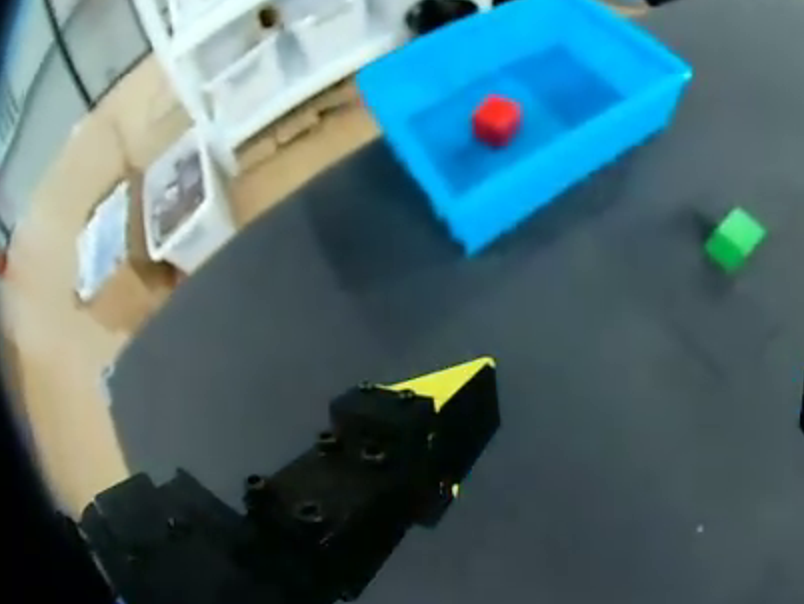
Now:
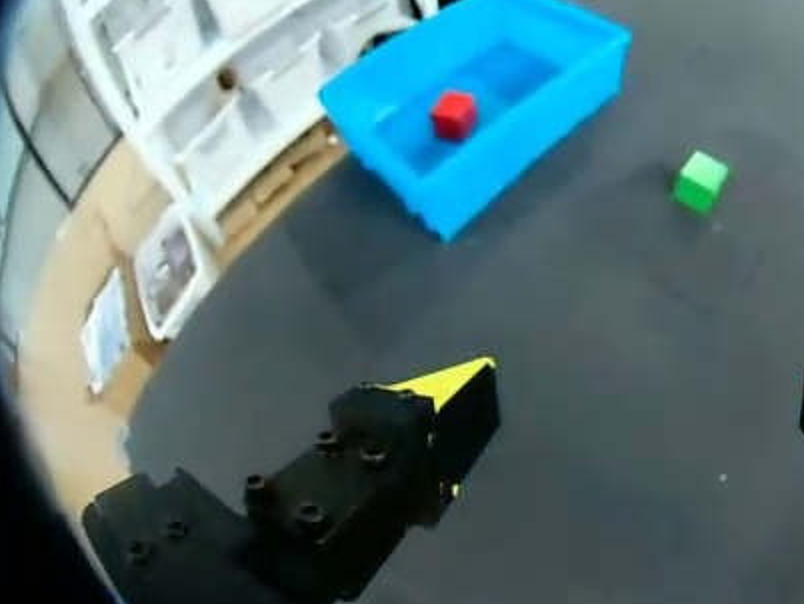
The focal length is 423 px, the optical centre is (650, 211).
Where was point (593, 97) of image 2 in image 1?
[642, 127]
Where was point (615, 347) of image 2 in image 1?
[623, 392]
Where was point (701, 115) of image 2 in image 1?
[745, 166]
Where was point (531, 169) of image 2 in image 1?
[567, 192]
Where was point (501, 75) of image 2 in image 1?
[551, 86]
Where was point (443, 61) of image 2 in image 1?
[492, 57]
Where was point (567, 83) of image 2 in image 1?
[620, 114]
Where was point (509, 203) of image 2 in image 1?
[540, 225]
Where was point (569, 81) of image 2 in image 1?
[623, 113]
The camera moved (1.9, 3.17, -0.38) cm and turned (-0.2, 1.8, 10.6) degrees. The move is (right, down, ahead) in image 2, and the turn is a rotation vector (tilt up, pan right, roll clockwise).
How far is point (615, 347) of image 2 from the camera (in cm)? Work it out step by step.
Same point in image 1: (623, 392)
Lens distortion: too large to triangulate
Estimated depth ≈ 26.1 cm
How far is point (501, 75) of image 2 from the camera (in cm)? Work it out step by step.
Same point in image 1: (551, 86)
Lens distortion: too large to triangulate
Estimated depth ≈ 39.0 cm
